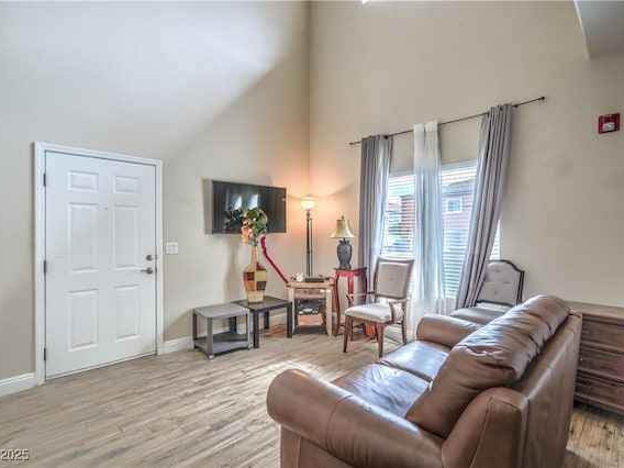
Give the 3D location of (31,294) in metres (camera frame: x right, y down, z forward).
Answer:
(-2.40, 0.52, 2.89)

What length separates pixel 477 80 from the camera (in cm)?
340

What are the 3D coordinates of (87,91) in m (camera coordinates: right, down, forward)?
(-2.10, -1.33, 3.15)

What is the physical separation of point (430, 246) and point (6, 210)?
12.9 ft

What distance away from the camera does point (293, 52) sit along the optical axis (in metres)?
4.92

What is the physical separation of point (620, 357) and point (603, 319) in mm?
258

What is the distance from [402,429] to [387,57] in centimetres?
425

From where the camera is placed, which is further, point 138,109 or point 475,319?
point 138,109

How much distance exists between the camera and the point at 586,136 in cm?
274

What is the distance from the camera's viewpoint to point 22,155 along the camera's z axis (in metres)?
2.85

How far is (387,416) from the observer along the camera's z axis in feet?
4.03

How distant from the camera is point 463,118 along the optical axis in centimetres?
348

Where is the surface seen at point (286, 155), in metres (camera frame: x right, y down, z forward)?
(-0.37, -1.14, 4.83)

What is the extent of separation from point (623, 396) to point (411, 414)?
6.60 feet

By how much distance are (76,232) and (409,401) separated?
3158 mm

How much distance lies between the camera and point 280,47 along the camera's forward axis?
4.74 metres

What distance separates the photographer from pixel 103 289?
3.29 meters

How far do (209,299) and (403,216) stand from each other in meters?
2.57

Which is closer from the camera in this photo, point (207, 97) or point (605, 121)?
point (605, 121)

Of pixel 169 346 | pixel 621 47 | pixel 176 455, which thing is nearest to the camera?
pixel 176 455

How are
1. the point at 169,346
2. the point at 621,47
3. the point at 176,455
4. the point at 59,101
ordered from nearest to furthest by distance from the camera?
the point at 176,455, the point at 621,47, the point at 59,101, the point at 169,346

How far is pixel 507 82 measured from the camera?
10.5 ft

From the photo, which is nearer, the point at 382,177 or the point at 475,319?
the point at 475,319
